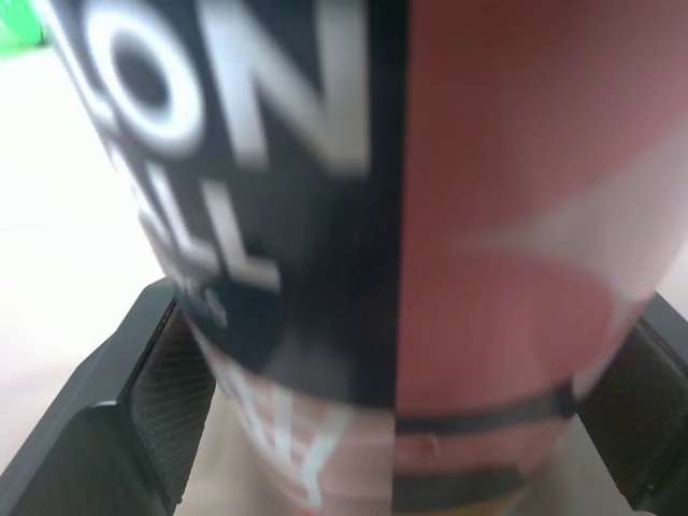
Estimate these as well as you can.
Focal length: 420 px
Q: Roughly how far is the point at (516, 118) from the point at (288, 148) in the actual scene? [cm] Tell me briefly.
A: Roughly 1.7 centimeters.
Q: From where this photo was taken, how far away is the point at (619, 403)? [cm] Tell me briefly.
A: That's 6.4 centimeters.
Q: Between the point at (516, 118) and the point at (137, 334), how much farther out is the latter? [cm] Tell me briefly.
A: That's about 3.0 centimeters.
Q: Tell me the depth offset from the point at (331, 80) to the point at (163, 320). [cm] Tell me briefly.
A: Around 3.4 centimeters deeper.
